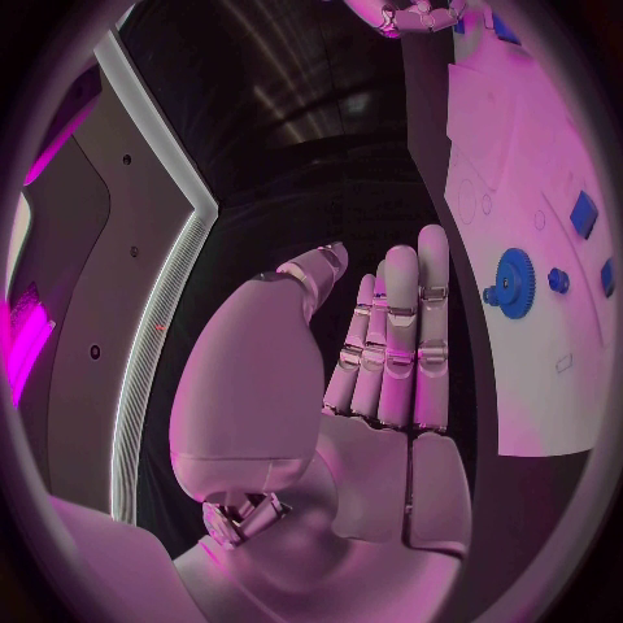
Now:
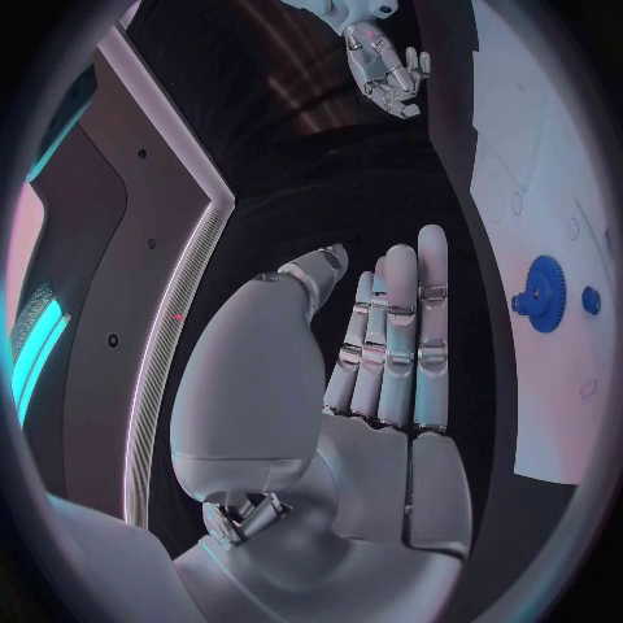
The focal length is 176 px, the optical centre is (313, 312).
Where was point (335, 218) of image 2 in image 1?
[317, 227]
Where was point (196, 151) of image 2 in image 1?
[181, 158]
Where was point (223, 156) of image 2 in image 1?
[207, 164]
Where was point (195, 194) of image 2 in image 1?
[178, 201]
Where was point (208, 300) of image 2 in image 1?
[191, 310]
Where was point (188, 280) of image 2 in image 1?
[171, 290]
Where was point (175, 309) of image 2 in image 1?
[157, 320]
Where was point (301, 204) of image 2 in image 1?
[284, 213]
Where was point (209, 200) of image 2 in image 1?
[192, 208]
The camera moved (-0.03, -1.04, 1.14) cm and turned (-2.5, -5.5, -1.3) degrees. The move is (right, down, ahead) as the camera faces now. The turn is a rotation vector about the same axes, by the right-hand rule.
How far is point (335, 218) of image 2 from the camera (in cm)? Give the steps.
In image 1: (317, 227)
Lens distortion: too large to triangulate
Depth ≈ 93.8 cm
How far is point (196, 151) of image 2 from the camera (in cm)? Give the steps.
In image 1: (181, 158)
Lens distortion: too large to triangulate
Depth ≈ 132.1 cm
